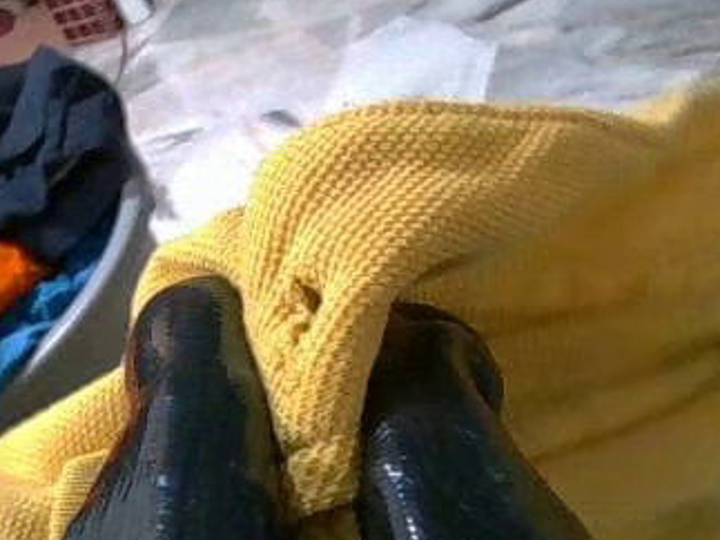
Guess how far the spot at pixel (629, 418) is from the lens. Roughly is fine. It's roughly 0.11 m from the lens.
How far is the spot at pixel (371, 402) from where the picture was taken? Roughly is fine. Depth: 0.07 m.
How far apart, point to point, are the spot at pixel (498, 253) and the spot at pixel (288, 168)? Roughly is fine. Straight line: 0.02 m.
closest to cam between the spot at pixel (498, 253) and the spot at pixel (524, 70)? Looks like the spot at pixel (498, 253).
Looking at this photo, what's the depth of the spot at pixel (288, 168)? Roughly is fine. Maybe 0.08 m.
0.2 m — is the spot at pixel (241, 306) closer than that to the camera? Yep.
